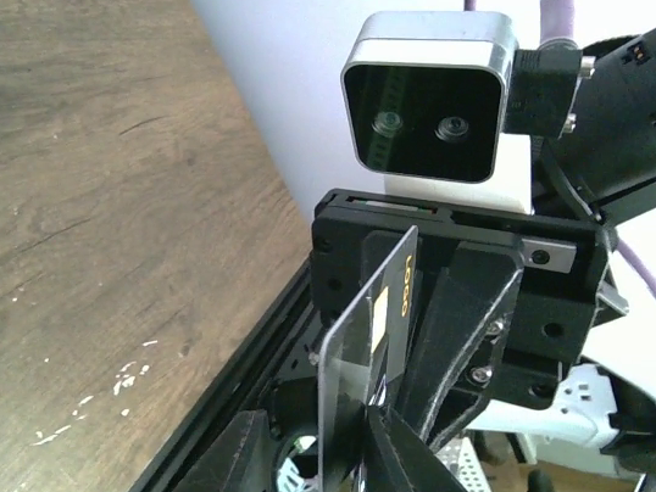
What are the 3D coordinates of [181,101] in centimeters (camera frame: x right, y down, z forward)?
(-17.0, -16.6, 55.1)

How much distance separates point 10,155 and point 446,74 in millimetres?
367

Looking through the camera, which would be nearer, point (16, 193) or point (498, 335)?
point (498, 335)

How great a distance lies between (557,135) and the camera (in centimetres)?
13.5

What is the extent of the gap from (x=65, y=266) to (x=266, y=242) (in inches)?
10.90

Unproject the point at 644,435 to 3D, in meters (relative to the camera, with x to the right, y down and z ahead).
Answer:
(0.257, 0.154, 0.386)

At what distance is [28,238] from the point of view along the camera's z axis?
13.97 inches

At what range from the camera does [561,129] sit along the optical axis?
0.13 m

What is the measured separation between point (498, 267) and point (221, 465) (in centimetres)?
10.4

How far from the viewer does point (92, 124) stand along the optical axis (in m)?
0.43

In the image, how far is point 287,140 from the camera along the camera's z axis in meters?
0.73

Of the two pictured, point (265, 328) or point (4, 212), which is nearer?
point (4, 212)

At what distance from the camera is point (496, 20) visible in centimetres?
12.2

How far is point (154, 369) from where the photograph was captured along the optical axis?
41.8 cm

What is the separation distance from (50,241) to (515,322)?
0.35 metres

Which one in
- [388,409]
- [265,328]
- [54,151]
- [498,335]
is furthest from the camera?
[265,328]

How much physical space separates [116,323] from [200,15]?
0.49 metres

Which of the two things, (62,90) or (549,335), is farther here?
(62,90)

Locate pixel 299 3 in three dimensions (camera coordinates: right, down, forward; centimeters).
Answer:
(-3.8, -32.1, 63.9)

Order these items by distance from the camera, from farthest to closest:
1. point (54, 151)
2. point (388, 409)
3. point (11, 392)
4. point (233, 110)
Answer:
point (233, 110), point (54, 151), point (11, 392), point (388, 409)

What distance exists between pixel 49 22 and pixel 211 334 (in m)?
0.33

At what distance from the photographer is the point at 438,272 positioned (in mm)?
158

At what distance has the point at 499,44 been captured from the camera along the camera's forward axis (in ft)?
0.39
